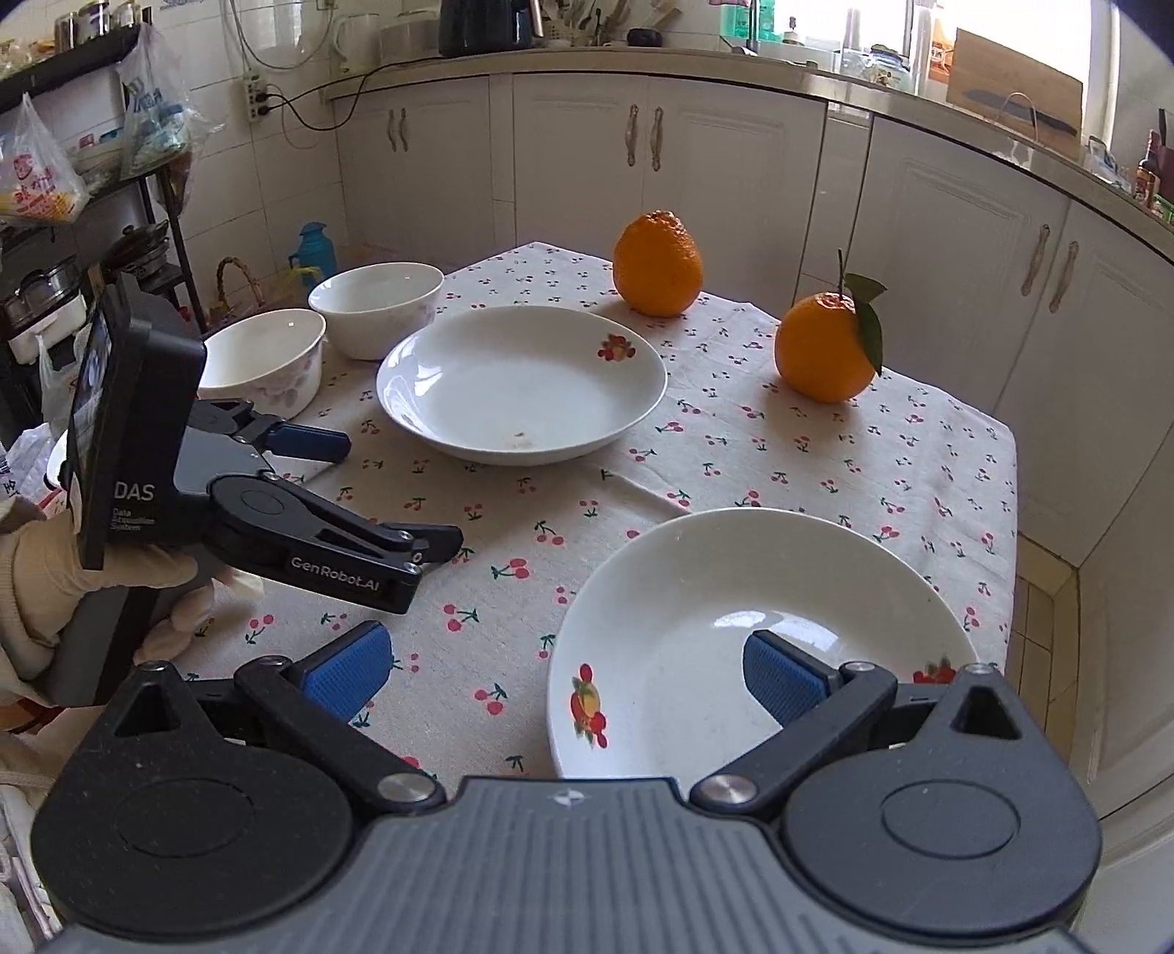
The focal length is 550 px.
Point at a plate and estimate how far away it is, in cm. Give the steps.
Pixel: (519, 385)
Edge pixels: (377, 386), (665, 386)
Apparent span = 665 - 377 = 288 px
Actual span: about 17.9 cm
Distance = focal length * actual span / apparent span = 550 * 17.9 / 288 = 34.2 cm
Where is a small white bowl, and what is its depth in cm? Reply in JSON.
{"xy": [356, 323], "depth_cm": 35.4}
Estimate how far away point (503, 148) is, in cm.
117.3
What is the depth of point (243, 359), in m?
0.352
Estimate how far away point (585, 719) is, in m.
0.182
